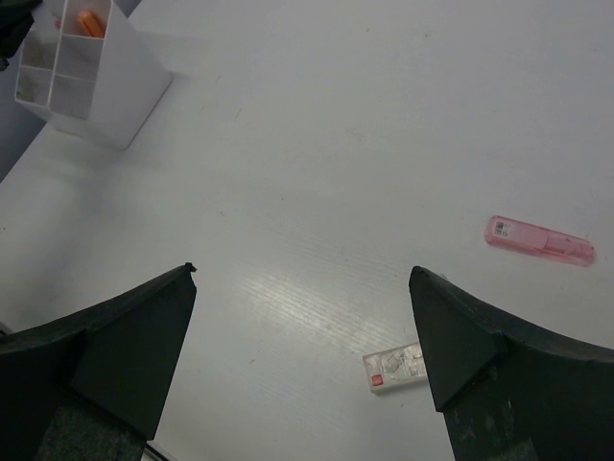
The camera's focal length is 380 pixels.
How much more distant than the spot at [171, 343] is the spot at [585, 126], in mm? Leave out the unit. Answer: 239
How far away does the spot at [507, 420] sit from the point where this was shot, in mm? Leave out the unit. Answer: 73
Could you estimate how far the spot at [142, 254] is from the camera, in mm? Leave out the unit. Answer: 461
